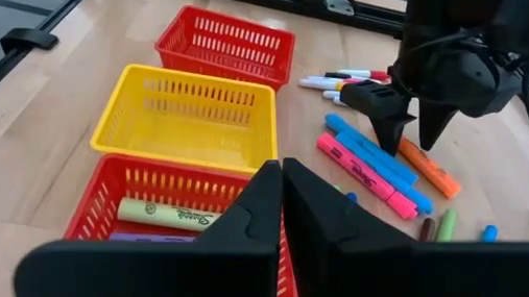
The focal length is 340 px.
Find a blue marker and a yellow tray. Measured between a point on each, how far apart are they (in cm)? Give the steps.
Blue marker: at (337, 124), depth ≈ 39.6 cm
Yellow tray: at (188, 118), depth ≈ 37.4 cm
Difference in the image plane ≈ 17.1 cm
Depth difference = 39.6 − 37.4 = 2.2 cm
Total distance = √(difference in the image plane² + depth difference²) = √(17.1² + 2.2²) = 17.2 cm
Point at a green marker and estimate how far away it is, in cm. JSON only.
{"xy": [448, 222], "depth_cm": 33.4}
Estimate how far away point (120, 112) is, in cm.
31.7
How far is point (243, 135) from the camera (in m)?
0.37
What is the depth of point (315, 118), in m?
0.42
